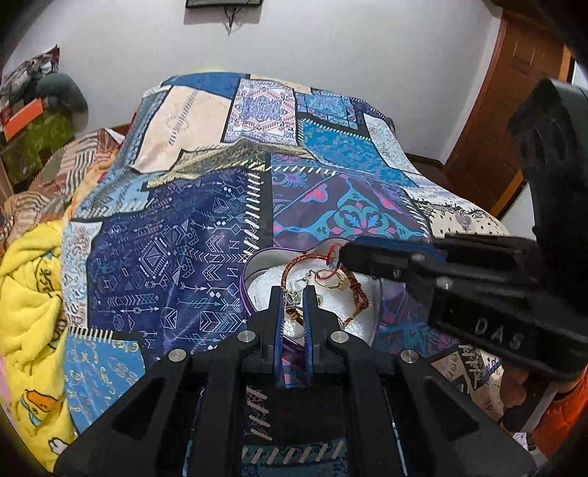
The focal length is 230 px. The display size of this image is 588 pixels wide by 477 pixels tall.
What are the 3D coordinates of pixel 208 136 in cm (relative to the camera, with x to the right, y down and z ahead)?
(-17.8, -20.6, 40.8)

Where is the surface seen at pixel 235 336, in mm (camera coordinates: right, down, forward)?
(-23, 38, 77)

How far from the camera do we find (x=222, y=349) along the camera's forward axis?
2.75 inches

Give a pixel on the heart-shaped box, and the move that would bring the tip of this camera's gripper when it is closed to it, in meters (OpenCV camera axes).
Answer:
[257,290], offset (-0.024, 0.000, 0.010)

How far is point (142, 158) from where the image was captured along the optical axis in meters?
0.31

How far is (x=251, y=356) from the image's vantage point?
71mm

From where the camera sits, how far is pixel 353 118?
1.944 ft

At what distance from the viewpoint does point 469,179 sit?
1476 mm

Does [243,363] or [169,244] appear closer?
[243,363]

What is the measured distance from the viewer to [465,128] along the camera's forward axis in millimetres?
1415

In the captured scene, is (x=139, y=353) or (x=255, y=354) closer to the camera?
(x=255, y=354)

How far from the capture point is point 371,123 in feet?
2.02

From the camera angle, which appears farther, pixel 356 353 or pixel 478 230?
pixel 478 230

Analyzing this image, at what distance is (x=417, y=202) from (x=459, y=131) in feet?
6.62

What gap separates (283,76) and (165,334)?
1.39 metres

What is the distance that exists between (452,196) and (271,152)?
38.5cm

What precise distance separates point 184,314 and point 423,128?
2.06 metres

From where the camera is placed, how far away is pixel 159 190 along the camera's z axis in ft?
0.74
